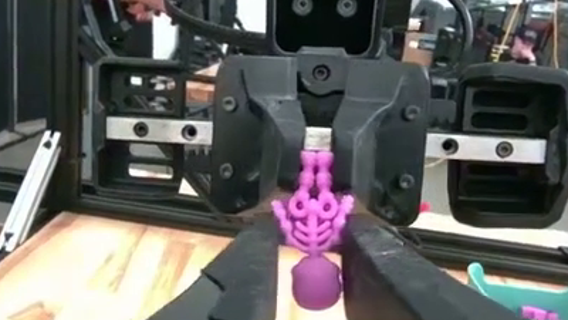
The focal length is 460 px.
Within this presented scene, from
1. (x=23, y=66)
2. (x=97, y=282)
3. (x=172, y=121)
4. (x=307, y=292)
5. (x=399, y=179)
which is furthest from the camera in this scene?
(x=23, y=66)

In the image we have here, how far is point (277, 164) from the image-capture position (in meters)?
0.121

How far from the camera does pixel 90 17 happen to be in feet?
1.759

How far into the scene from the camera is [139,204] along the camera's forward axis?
62.6 cm

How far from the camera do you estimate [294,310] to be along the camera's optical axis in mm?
469

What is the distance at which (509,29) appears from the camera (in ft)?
14.871

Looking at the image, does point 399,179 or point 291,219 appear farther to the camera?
point 399,179

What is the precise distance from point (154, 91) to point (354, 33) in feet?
0.292

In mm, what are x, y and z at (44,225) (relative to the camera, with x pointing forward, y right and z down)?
(567, -299, 82)

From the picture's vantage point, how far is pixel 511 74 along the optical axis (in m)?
0.173

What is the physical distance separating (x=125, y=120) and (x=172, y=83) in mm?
26

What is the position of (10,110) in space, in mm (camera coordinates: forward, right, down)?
(3397, -2053, -373)

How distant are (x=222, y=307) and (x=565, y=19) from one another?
5476mm

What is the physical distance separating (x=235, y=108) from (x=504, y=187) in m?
0.113

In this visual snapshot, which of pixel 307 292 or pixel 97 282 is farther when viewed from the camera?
pixel 97 282

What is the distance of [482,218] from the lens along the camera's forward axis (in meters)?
0.179

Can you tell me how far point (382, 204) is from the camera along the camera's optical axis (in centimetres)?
16.5
